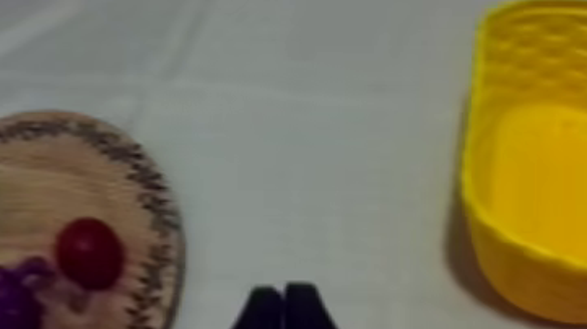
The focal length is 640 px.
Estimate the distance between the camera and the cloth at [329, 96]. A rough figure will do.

approximately 52cm

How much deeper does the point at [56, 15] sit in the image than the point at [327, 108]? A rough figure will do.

approximately 11cm

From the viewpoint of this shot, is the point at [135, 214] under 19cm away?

no

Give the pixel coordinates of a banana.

I can't tell, because I don't see any banana.

